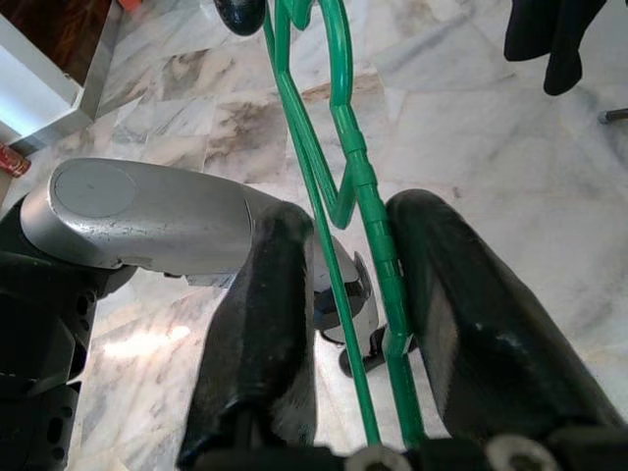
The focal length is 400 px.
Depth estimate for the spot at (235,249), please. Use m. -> The spot at (235,249) sits about 0.290 m away.
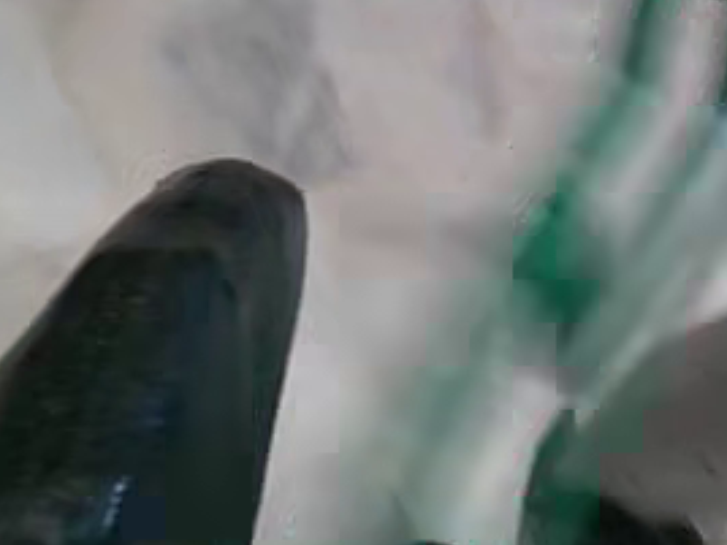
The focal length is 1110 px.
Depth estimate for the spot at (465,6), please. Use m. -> The spot at (465,6) sits about 1.124 m away.
